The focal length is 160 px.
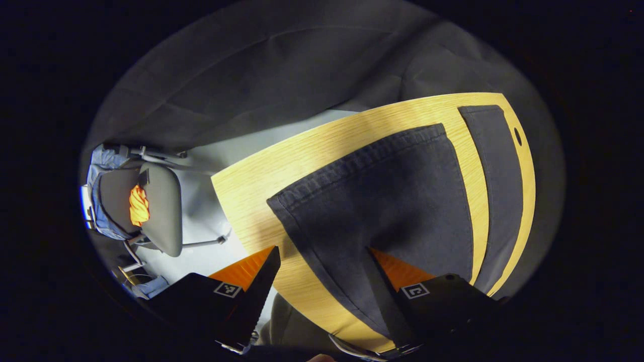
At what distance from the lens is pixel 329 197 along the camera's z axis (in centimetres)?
13.2

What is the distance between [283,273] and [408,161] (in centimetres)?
17.6

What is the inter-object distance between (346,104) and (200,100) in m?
0.716

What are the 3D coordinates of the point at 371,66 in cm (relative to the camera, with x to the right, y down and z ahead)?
(18.5, -50.1, 43.1)

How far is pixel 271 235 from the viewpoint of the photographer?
0.138 metres

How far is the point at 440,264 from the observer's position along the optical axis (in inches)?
5.31

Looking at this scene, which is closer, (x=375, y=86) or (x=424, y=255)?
(x=424, y=255)

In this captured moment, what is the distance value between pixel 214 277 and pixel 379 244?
143 mm

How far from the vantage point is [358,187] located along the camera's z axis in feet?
0.432

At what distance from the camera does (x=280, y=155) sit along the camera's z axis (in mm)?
133

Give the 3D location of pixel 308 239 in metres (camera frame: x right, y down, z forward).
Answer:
(-0.012, 0.055, 0.134)

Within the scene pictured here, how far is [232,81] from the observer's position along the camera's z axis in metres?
0.346

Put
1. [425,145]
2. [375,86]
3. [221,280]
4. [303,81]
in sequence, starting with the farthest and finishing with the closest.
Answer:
[375,86], [303,81], [425,145], [221,280]

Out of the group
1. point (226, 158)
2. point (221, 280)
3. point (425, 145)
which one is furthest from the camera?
point (226, 158)

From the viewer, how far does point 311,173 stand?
13.1 centimetres

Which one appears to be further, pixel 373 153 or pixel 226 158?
pixel 226 158

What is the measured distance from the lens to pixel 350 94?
25.75 inches

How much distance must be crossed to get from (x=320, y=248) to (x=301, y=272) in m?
0.043

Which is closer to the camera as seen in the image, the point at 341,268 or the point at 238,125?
the point at 341,268

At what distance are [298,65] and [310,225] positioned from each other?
52.8 centimetres

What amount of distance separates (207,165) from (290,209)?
3.395 feet

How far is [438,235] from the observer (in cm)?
13.4

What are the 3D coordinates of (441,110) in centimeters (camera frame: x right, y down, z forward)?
(14.0, -9.8, 13.1)
